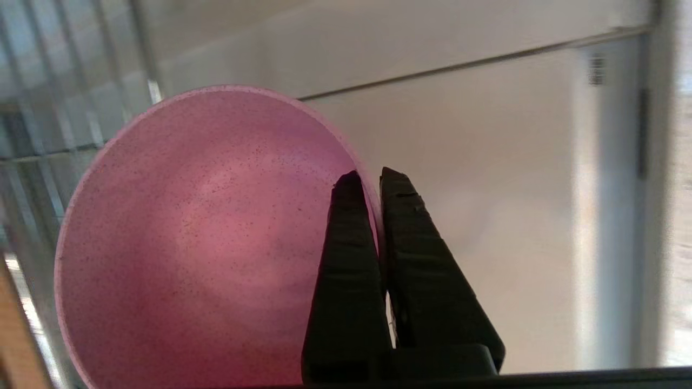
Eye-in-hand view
Q1. camera to the point at x=533, y=246 distance pls
A1. 20.5 centimetres.

Q2. How do the point at x=536, y=176 and the point at x=591, y=31 compare, which is closer to the camera?
A2. The point at x=591, y=31.

Q3. From the camera's viewpoint, is the point at x=357, y=34 closer in than the pink bowl at x=206, y=238? Yes or no?
A3. No.

Q4. nearer the camera? the point at x=490, y=35 or the point at x=386, y=127
A4. The point at x=490, y=35.

Q5. How far away from the viewer does the point at x=434, y=128 sit?
A5. 21.2 centimetres.

